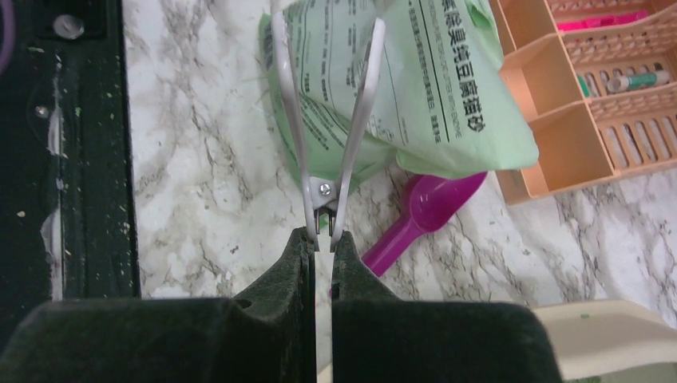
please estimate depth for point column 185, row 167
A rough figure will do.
37 centimetres
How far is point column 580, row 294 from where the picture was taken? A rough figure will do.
40 centimetres
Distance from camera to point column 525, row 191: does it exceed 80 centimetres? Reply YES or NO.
NO
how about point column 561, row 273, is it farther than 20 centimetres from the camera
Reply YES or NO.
YES
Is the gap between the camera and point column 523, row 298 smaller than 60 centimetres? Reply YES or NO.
YES
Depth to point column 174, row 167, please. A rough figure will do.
37 centimetres
